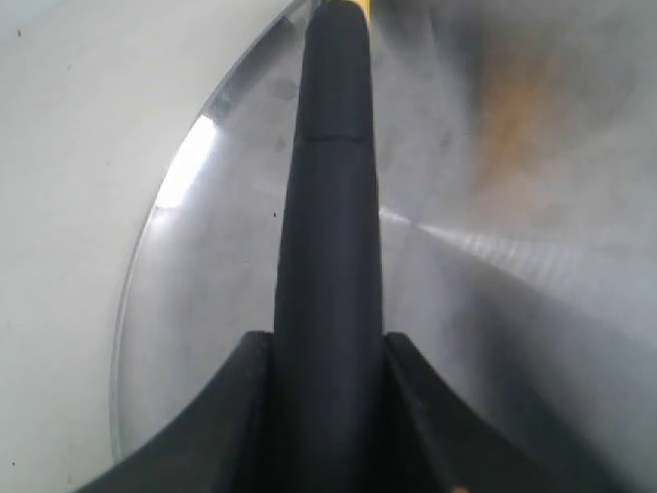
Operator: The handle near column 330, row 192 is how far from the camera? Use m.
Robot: About 0.104 metres.
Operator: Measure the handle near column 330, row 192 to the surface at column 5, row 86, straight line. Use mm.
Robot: About 567 millimetres.
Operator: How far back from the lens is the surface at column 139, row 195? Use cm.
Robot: About 30.9 centimetres.
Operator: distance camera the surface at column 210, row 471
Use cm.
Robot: About 6.9 centimetres.
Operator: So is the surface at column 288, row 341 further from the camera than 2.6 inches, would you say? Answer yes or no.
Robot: Yes.
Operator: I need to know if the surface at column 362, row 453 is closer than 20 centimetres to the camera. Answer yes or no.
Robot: Yes.
